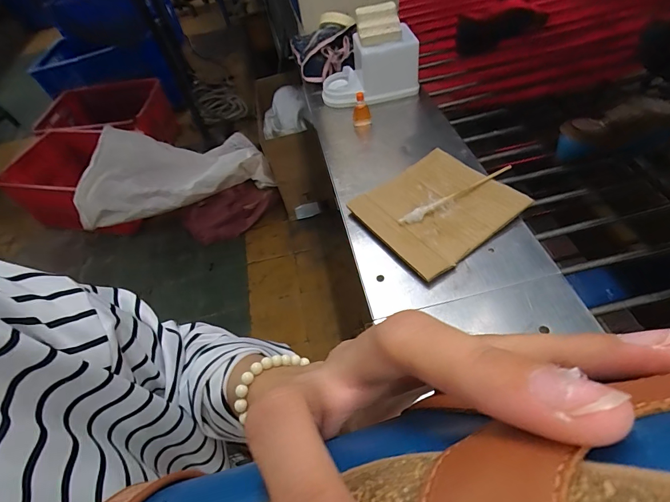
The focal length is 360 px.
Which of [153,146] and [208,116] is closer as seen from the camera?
[153,146]

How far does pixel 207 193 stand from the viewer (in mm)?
1588

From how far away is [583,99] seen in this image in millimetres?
913

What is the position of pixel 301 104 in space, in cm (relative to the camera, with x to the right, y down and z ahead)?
(-12.5, -54.2, 134.7)

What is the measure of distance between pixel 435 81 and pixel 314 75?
28.4 cm

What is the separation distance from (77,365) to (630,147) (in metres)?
0.772

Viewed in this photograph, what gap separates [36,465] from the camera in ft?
0.569

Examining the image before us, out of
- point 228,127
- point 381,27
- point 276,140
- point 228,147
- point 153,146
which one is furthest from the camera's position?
point 228,127

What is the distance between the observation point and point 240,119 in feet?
7.375

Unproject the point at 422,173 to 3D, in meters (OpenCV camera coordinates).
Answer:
(0.139, -0.123, 0.582)

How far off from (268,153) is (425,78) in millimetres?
669

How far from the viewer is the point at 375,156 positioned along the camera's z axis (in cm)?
64.6

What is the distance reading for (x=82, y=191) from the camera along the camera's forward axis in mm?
1442

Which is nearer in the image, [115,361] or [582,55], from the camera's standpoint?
[115,361]

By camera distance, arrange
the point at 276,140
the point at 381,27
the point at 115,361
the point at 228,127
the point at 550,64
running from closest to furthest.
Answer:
the point at 115,361 < the point at 381,27 < the point at 550,64 < the point at 276,140 < the point at 228,127

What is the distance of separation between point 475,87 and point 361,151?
0.376 meters

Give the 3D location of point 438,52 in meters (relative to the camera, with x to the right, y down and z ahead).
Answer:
(0.271, -0.524, 0.959)

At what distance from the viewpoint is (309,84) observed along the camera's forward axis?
82.4 cm

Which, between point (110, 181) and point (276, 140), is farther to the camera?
point (110, 181)

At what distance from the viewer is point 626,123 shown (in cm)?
58.5

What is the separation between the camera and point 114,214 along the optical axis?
1513 millimetres

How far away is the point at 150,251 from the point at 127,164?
41.9 cm

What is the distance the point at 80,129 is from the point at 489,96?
1868 millimetres
